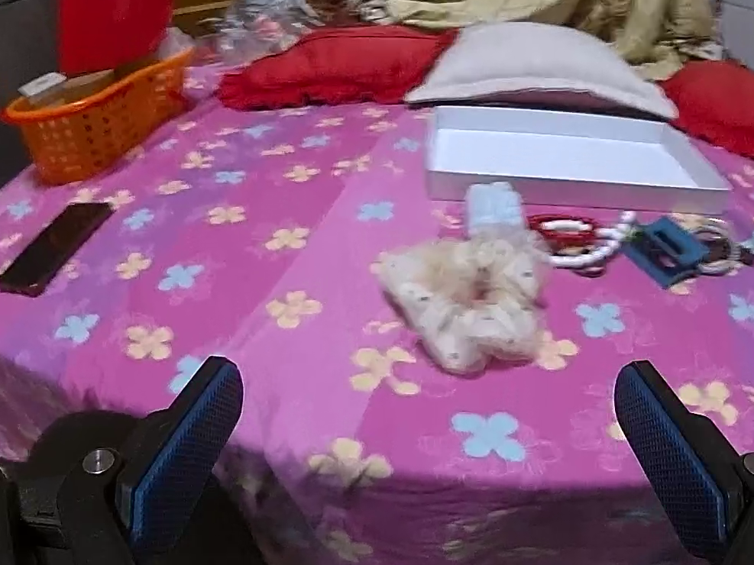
Operator: With respect to the picture, does the cream scrunchie at (468,305) head down or up to reach the orange basket at (101,114)?
a) down
b) up
Robot: b) up
Operator: In terms of width, is the cream scrunchie at (468,305) larger than 45 mm?
a) Yes
b) No
Robot: a) Yes
Operator: how far and which way, in camera directions (left/right, up/down, forward/back), is the pale blue scrunchie at (493,208) from the black phone at (53,250)?
a) right: 445 mm; up: 37 mm; forward: 14 mm
b) left: 445 mm; up: 37 mm; forward: 14 mm
c) left: 445 mm; down: 37 mm; forward: 14 mm
d) right: 445 mm; down: 37 mm; forward: 14 mm
Robot: a) right: 445 mm; up: 37 mm; forward: 14 mm
Operator: What is the depth of the orange basket at (101,114) relative to the cream scrunchie at (468,305), as seen from the camera: closer or farther?
a) farther
b) closer
Robot: a) farther
Operator: Does the cream scrunchie at (468,305) have to move farther from or closer to the camera to get to the empty white tray at (575,194)?
a) farther
b) closer
Robot: a) farther
Operator: Keeping the camera still, which direction would the empty white tray at (575,194) have to move to be centred left-to-right in the image? Pick left or right.
a) right
b) left
Robot: b) left
Operator: Quick one: in the image, is the black phone right of the cream scrunchie at (468,305) or left of it?
a) right
b) left
Robot: b) left
